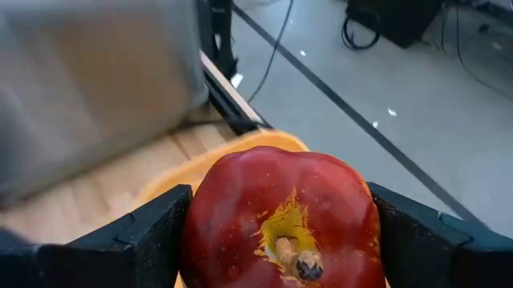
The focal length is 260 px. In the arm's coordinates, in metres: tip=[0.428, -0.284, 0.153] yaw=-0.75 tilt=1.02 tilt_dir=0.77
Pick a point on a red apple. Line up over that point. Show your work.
Red apple: pixel (280, 216)
Going straight down, the gripper lands at: (279, 190)
Offset right in the picture ~ -0.005 m
Offset up in the picture ~ -0.022 m
Picture right, in the arm's axes = (cos(yaw), sin(yaw)) = (cos(-0.75), sin(-0.75)) = (0.732, -0.682)
Picture up, in the arm's axes = (-sin(yaw), cos(yaw)) = (0.682, 0.732)
Move = offset right * picture right + offset up * picture up = -0.005 * (0.732, -0.682) + (-0.022) * (0.682, 0.732) = (-0.019, -0.013) m
Goal = tip + move = (0.428, -0.284) + (-0.019, -0.013) = (0.409, -0.297) m
Length of the move = sqrt((-0.019)**2 + (-0.013)**2) = 0.023 m
Lined up before the move (within 0.02 m)? 0.023 >= 0.02, so no
